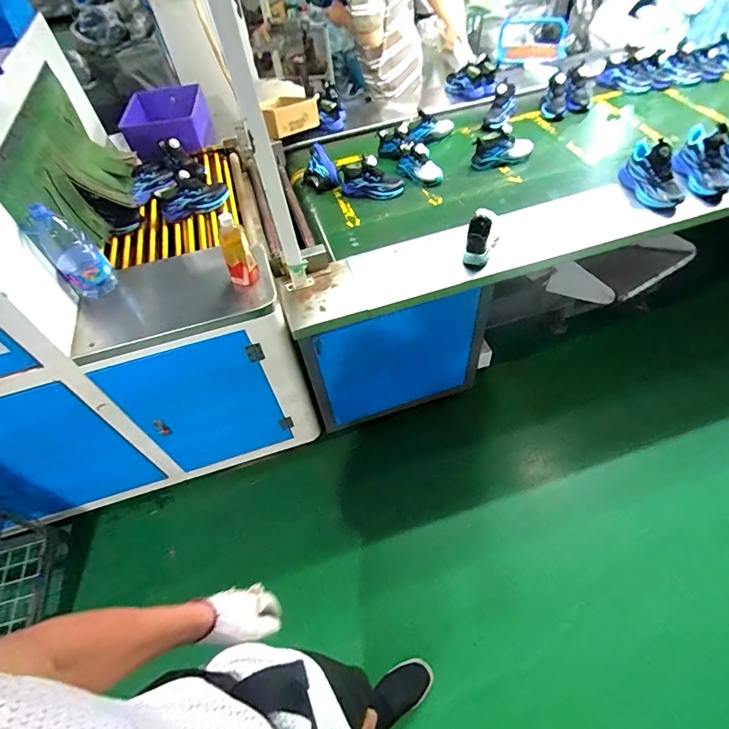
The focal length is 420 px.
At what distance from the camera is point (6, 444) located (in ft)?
3.78

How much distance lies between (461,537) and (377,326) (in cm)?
75.7

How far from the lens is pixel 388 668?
47.31 inches

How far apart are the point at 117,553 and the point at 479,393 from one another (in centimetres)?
144.9

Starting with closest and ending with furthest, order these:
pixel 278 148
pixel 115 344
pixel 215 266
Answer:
pixel 115 344
pixel 215 266
pixel 278 148

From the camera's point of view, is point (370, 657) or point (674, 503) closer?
point (370, 657)

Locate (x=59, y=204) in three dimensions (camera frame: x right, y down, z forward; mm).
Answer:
(-850, -445, 1179)

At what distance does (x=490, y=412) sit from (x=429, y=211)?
0.78 m

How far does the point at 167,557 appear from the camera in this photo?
1.46 m

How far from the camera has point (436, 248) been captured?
1.23m

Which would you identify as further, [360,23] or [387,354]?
[360,23]

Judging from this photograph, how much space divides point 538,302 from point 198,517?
59.02 inches

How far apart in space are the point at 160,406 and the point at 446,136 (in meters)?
1.48

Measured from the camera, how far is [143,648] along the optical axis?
0.47m

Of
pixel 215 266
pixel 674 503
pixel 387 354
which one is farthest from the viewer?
pixel 674 503

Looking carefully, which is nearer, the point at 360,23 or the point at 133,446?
the point at 133,446

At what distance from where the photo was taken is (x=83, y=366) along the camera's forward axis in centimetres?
102.8

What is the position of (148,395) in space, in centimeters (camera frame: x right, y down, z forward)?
(-59.5, 8.4, 116.8)

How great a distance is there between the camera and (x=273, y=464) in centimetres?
159.1

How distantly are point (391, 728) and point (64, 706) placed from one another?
119.4cm

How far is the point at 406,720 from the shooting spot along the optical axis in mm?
1145

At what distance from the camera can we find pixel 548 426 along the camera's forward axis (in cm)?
160.4

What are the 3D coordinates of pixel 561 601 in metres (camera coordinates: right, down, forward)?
(0.569, 0.684, 1.223)
